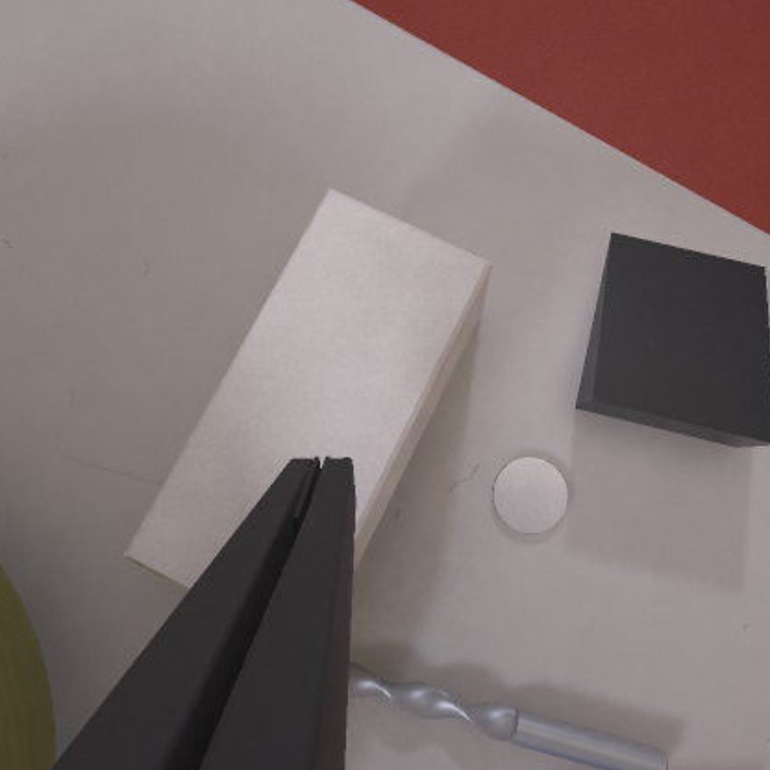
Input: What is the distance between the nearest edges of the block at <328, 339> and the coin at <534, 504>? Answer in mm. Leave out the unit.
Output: 23
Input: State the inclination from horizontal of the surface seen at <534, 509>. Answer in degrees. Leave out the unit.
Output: 0
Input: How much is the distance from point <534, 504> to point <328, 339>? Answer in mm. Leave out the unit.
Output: 75
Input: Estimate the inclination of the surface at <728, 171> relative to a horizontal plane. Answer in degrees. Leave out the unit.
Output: 0
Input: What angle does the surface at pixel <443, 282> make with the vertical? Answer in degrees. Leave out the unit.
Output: 90
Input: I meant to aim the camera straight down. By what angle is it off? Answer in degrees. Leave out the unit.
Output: 9
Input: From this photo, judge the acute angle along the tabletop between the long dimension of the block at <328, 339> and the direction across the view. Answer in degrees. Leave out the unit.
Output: 63
